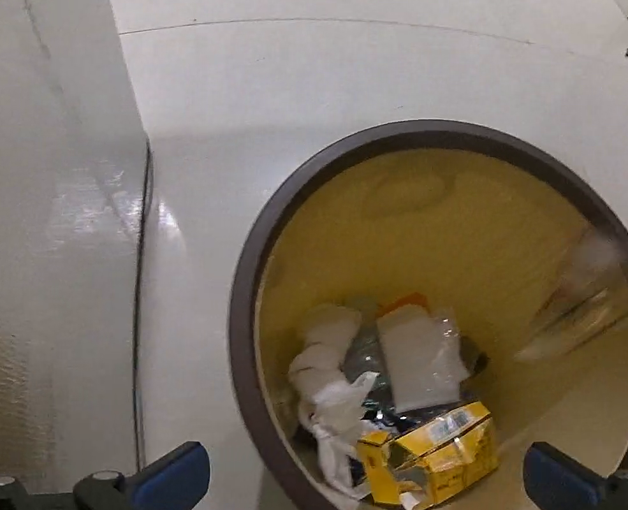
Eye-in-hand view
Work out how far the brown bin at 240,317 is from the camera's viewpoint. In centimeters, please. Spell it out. twenty-one centimetres
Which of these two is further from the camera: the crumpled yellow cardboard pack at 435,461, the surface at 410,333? the surface at 410,333
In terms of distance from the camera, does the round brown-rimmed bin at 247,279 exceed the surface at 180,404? no
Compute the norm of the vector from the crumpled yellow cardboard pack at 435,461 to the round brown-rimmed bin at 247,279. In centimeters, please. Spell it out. twenty centimetres
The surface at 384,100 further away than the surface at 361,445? yes
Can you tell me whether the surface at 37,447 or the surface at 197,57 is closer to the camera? the surface at 37,447
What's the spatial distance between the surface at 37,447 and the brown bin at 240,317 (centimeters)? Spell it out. thirteen centimetres
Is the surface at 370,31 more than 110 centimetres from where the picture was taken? no
